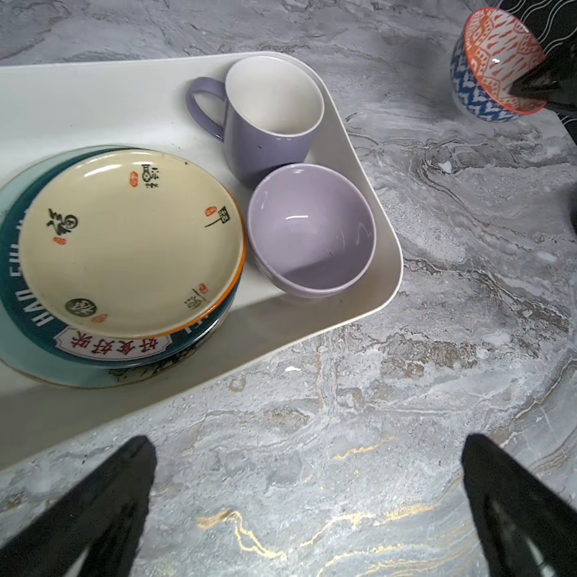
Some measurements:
If the cream plate at column 134, row 237 is the target, which direction of camera turn would correct the aim, right or left? left
Cropping away the half of the image without the cream plate at column 134, row 237, which half would be kept, right or left? left
